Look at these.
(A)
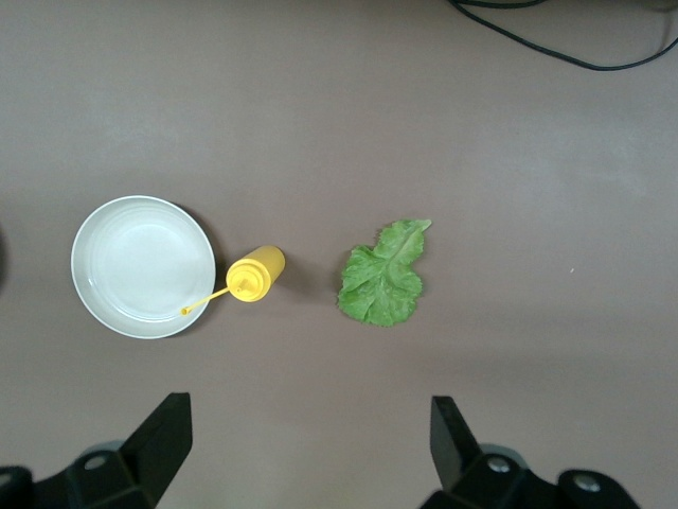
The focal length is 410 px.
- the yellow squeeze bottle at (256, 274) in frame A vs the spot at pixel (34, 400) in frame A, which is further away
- the spot at pixel (34, 400) in frame A
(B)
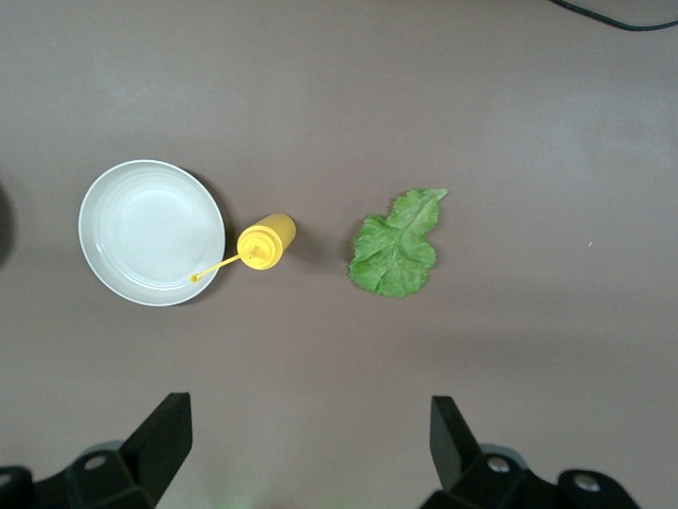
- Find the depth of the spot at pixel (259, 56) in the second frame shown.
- 524 mm
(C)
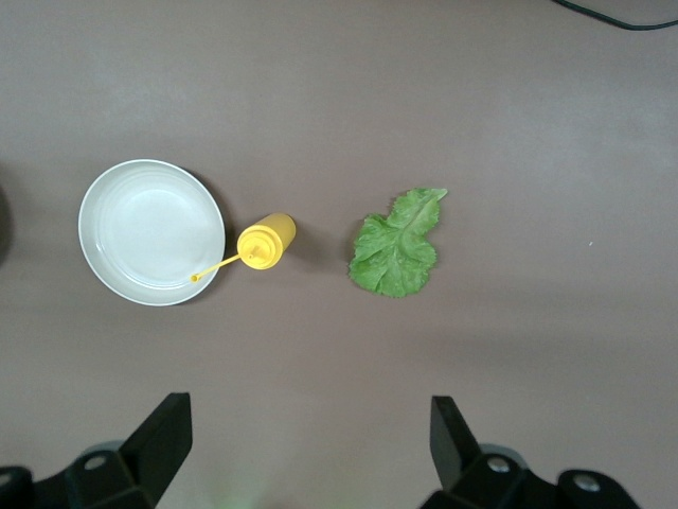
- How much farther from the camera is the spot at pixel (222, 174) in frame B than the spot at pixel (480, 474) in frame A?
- 455 mm
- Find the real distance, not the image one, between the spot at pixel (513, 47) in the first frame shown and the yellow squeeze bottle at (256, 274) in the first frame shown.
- 450 mm
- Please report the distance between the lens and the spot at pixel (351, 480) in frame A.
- 629 mm
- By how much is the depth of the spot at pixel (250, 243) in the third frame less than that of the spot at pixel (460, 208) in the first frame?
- 155 mm
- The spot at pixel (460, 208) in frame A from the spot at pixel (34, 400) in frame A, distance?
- 690 mm
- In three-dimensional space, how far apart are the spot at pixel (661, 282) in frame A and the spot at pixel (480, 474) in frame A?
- 648 mm
